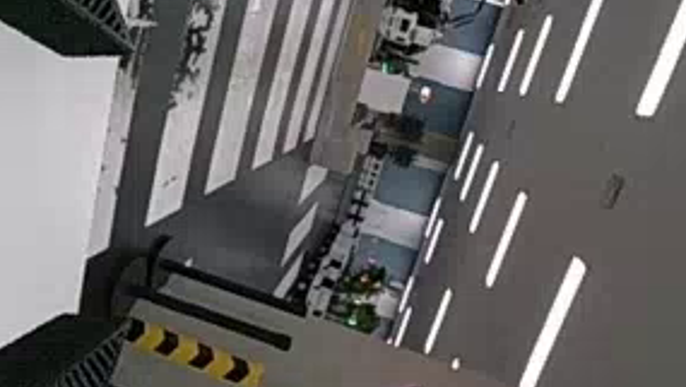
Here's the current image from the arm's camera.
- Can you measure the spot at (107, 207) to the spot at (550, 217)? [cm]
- Somewhere around 427.5 centimeters.
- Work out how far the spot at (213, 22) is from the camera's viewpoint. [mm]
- It's 2615 millimeters away.
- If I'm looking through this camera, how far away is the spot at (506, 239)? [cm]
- Depth: 650.4 centimeters.
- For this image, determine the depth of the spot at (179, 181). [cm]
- The spot at (179, 181) sits about 285.4 centimeters away.
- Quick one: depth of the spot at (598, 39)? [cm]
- About 546.5 centimeters.
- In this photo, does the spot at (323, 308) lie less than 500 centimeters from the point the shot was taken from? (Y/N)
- N
